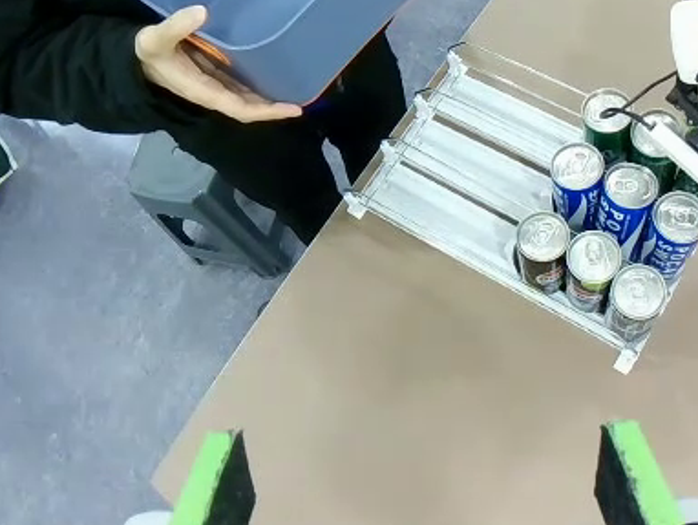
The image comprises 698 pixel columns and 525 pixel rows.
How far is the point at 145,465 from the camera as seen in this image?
1.731 metres

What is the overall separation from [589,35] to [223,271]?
1.303 metres

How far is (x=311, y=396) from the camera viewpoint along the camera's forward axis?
740 mm

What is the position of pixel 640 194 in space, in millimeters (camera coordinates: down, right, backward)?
(-61, 265, -557)

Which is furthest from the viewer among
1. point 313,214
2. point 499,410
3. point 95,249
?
point 95,249

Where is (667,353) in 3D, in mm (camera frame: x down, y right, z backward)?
(100, 335, -636)

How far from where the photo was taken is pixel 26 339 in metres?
1.990

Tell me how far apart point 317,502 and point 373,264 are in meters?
0.280

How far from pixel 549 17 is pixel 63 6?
1.986 ft

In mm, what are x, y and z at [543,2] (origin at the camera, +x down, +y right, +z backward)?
(-352, 259, -816)

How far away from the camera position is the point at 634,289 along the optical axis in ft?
1.798

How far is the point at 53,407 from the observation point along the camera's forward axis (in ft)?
6.159

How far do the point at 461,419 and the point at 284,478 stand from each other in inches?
8.31

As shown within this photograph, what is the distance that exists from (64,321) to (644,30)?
1830 mm

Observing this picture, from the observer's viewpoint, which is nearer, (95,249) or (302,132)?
(302,132)

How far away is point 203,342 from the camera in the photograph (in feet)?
5.905

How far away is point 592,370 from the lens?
65.6 centimetres

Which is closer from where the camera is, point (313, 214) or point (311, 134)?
point (311, 134)

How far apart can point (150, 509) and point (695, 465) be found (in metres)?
1.498

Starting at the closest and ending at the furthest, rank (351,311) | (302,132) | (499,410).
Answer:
(499,410) < (351,311) < (302,132)

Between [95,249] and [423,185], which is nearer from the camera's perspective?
[423,185]

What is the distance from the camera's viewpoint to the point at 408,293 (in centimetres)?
74.5

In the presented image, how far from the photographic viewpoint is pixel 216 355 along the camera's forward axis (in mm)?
1779
